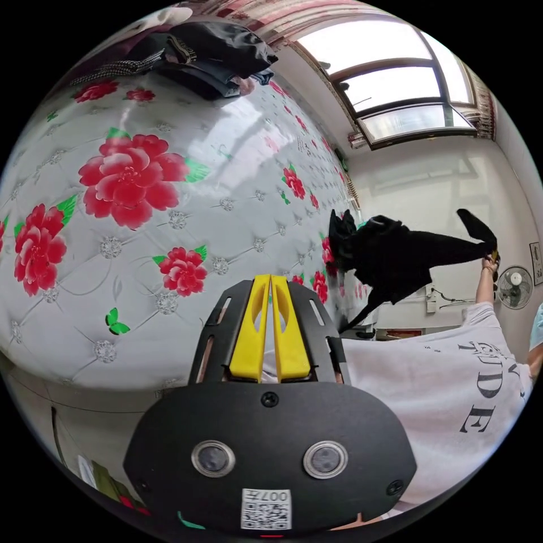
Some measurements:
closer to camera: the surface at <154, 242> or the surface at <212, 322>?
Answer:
The surface at <212, 322>
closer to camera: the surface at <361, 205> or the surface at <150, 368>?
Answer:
The surface at <150, 368>
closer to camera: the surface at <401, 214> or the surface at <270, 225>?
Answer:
The surface at <270, 225>
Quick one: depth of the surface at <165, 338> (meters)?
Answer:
0.185 metres
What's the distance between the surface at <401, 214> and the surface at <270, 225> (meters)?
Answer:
1.535 metres
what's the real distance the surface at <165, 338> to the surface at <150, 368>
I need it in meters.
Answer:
0.052 metres
